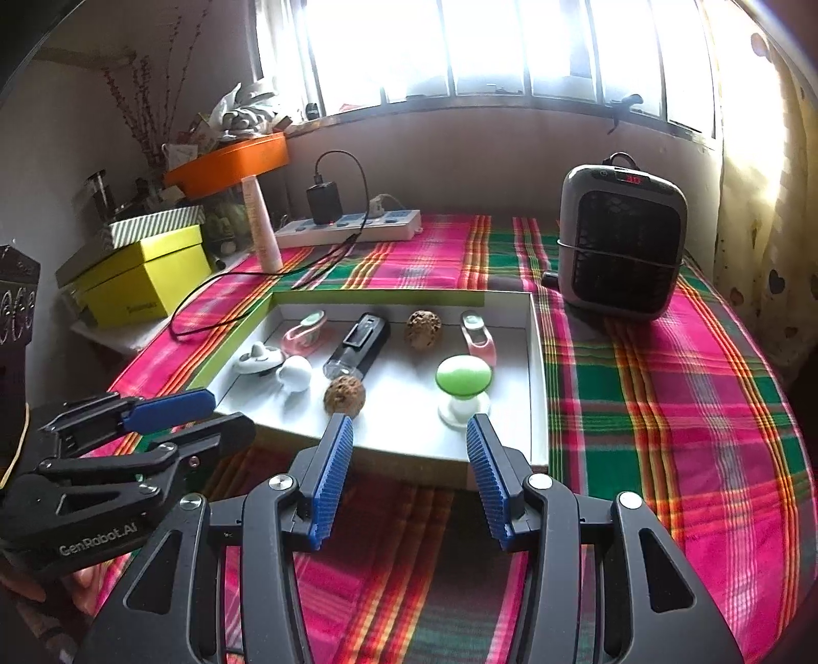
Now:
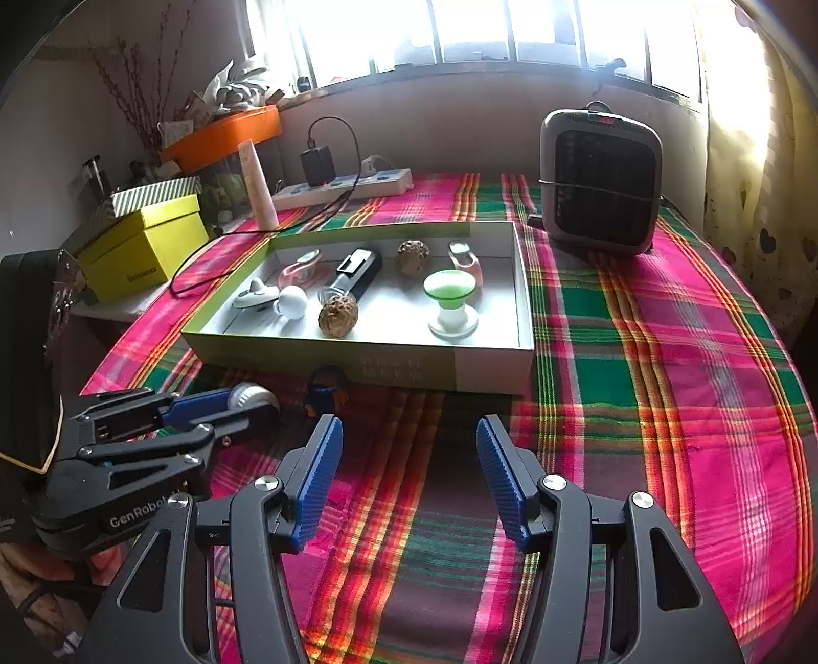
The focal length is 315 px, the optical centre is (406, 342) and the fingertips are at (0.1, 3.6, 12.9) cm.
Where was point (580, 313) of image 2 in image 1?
[593, 396]
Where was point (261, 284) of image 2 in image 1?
[263, 348]
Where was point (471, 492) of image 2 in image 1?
[475, 590]
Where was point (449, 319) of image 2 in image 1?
[460, 409]
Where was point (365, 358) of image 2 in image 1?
[374, 459]
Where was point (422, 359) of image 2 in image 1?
[432, 467]
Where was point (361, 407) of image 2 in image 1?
[369, 501]
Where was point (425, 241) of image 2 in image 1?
[437, 311]
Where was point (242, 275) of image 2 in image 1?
[243, 333]
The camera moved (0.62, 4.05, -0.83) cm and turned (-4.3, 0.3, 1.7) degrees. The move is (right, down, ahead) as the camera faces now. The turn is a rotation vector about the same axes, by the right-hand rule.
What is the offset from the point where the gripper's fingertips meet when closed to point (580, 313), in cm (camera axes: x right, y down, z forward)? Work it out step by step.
Match in image 1: (593, 396)
Lens distortion: too large to triangulate
Estimated depth ≈ 19.9 cm
Right of the camera ≈ 12.3 cm
Down from the camera ≈ -2.1 cm
From the fingertips = (right, down, depth) - fingertips = (12.3, -2.1, 19.9) - (0.1, 3.6, 12.9) = (12.2, -5.7, 7.0) cm
Is that point where the fingertips would close? no
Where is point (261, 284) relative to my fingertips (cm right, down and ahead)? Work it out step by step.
Match in image 1: (263, 348)
Lens distortion: too large to triangulate
Estimated depth ≈ 24.3 cm
Right of the camera ≈ -12.3 cm
Down from the camera ≈ -4.9 cm
From the fingertips = (right, down, depth) - fingertips = (-12.3, -4.9, 24.3) - (0.1, 3.6, 12.9) = (-12.4, -8.5, 11.4) cm
Is that point where the fingertips would close? no
